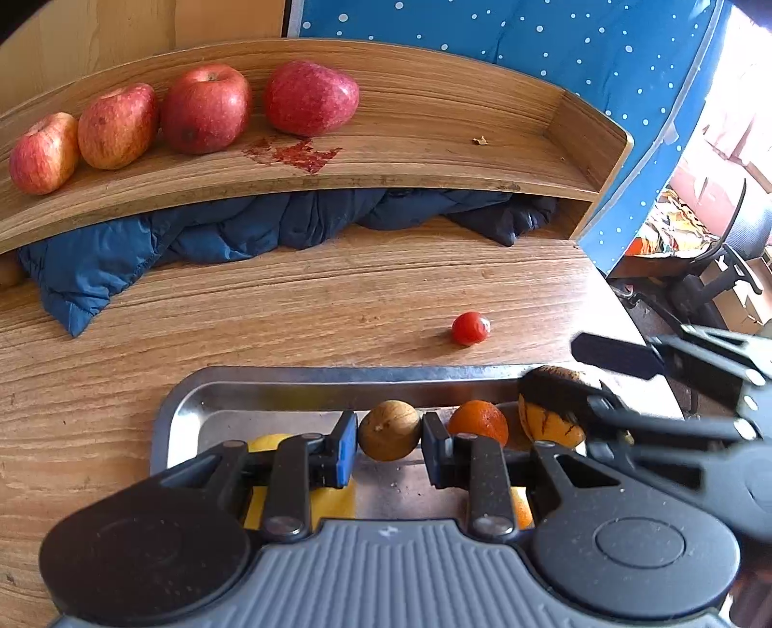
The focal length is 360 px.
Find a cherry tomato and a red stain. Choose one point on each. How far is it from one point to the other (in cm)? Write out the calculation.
Cherry tomato: at (471, 329), depth: about 22.8 cm
Red stain: at (295, 152), depth: about 21.8 cm
Offset in the image plane: about 16.9 cm
Depth offset = 22.8 - 21.8 = 1.0 cm
Straight-line distance = sqrt(offset in the image plane^2 + depth offset^2) = sqrt(16.9^2 + 1.0^2) = 16.9 cm
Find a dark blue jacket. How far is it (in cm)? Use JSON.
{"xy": [193, 237], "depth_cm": 21.8}
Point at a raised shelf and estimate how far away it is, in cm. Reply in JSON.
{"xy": [434, 145], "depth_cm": 25.8}
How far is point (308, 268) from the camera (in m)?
0.250
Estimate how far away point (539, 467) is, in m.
0.085
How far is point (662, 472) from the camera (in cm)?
7.8
